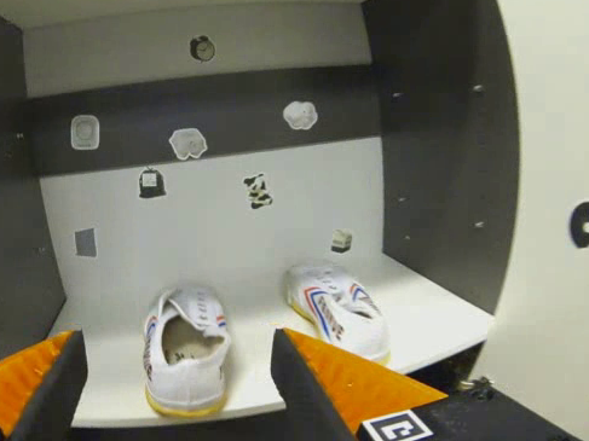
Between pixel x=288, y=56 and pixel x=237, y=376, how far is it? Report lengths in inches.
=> 16.7 inches
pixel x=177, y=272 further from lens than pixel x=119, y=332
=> Yes
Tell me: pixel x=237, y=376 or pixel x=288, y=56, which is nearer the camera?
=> Pixel x=237, y=376
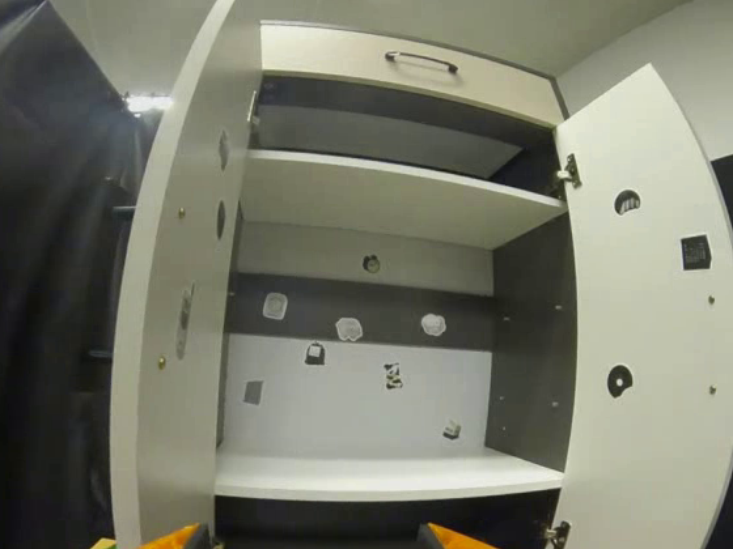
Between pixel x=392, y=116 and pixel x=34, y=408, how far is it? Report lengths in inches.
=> 37.1 inches
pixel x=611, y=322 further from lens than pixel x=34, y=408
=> No
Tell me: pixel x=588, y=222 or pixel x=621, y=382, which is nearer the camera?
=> Pixel x=621, y=382
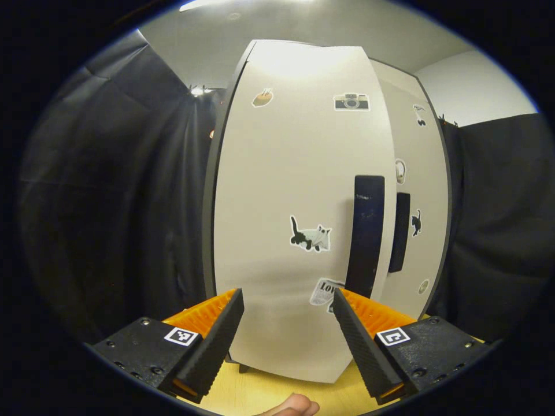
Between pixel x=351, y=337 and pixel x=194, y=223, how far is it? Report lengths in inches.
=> 34.7 inches
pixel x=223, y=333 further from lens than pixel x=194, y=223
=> No
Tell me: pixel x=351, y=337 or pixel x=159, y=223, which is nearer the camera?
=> Pixel x=351, y=337
